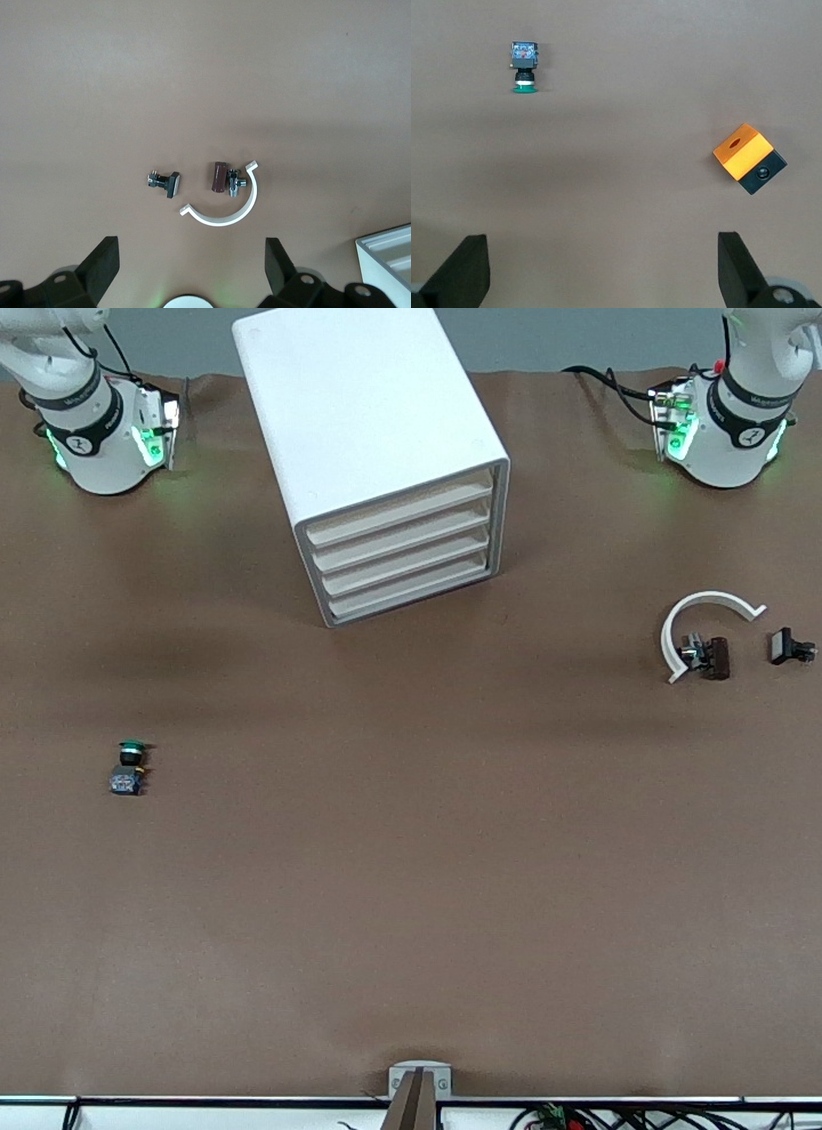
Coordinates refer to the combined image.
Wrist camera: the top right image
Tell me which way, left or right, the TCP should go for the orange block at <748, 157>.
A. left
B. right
B
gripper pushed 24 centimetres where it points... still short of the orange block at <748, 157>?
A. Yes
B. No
A
